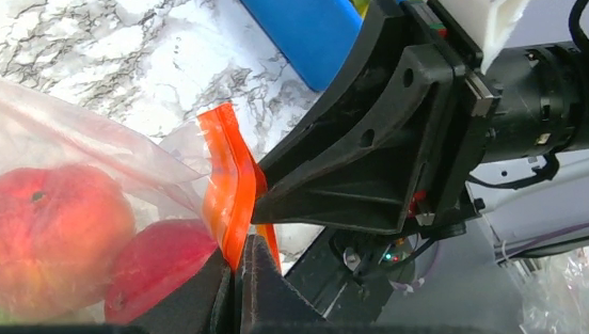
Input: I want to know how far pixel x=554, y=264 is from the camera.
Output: 90.3 cm.
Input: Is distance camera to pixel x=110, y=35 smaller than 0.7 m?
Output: Yes.
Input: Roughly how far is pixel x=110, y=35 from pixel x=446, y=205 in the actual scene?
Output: 36.0 cm.
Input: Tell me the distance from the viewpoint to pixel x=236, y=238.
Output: 12.3 cm.
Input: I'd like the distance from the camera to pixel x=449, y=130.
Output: 20.1 cm.
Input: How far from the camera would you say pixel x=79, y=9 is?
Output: 42.7 cm.
